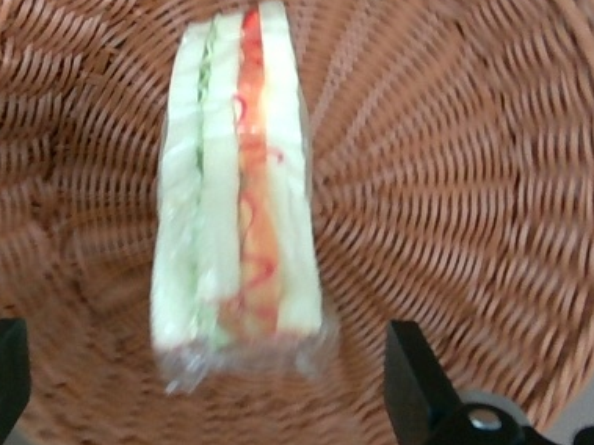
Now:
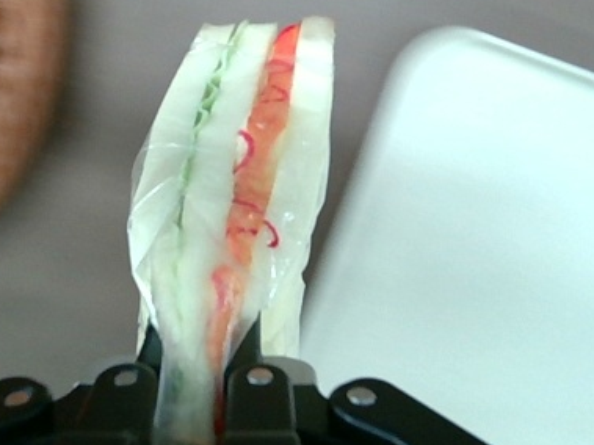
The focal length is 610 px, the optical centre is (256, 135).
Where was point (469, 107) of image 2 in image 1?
out of view
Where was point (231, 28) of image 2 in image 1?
moved
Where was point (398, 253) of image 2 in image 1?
out of view
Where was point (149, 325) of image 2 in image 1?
on the gripper
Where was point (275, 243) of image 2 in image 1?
moved
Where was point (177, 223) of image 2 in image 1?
moved
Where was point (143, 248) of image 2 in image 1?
moved
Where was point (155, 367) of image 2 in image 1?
on the gripper
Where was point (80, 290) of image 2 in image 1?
out of view
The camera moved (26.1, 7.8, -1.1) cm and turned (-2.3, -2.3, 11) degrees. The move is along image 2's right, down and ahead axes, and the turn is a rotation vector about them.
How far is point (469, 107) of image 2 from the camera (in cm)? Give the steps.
Same point in image 1: out of view, so can't triangulate
Depth by eye ≈ 31.5 cm
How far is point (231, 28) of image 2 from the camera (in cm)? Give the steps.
Same point in image 1: it moved, so can't triangulate
Depth by eye ≈ 21.0 cm
